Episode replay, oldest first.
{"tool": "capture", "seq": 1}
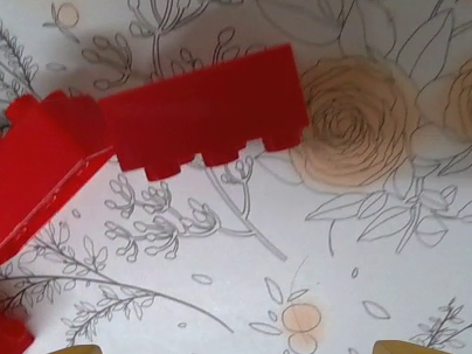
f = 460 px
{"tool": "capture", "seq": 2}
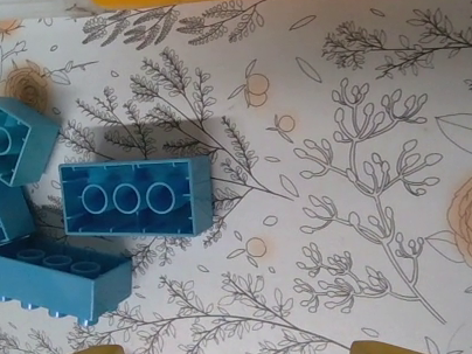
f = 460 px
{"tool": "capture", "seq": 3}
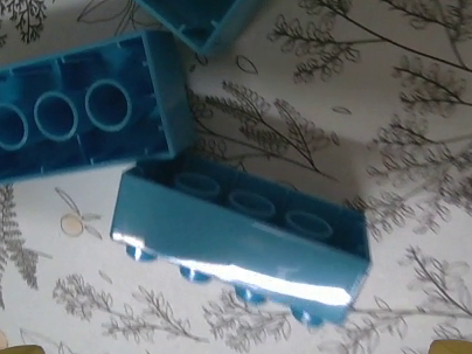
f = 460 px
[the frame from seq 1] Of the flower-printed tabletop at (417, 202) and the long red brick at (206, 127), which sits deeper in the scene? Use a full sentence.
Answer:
Of the pair the flower-printed tabletop at (417, 202) and the long red brick at (206, 127), the one farther out is the flower-printed tabletop.
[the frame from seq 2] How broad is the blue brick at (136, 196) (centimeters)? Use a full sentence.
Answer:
The width across the blue brick at (136, 196) works out to 3.1 cm.
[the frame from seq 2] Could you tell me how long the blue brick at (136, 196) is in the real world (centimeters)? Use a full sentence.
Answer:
In real life, the blue brick at (136, 196) is about 6.7 cm long.
